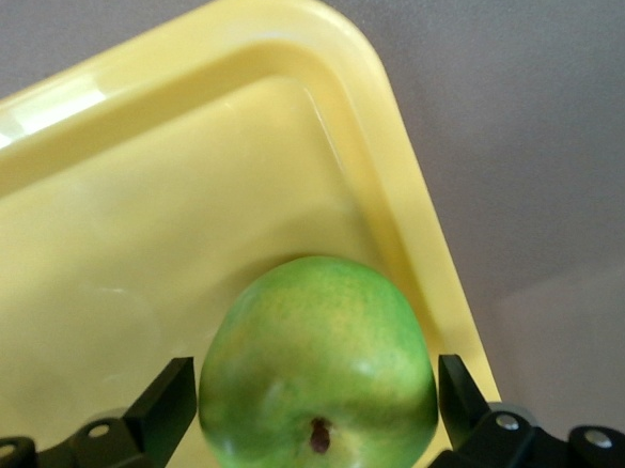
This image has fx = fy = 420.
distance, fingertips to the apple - 4.7cm
